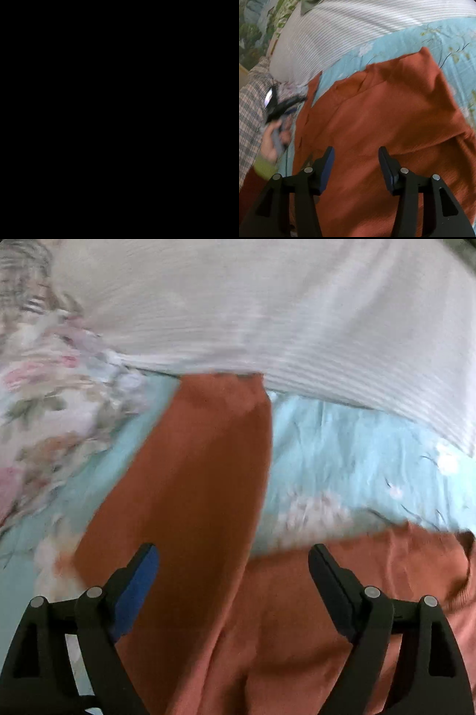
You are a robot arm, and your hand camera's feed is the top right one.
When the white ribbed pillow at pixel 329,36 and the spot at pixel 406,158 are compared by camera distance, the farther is the white ribbed pillow at pixel 329,36.
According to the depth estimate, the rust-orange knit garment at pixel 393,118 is 19 centimeters from the camera.
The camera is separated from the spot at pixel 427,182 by 6 centimeters.
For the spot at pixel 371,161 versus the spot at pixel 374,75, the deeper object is the spot at pixel 374,75.
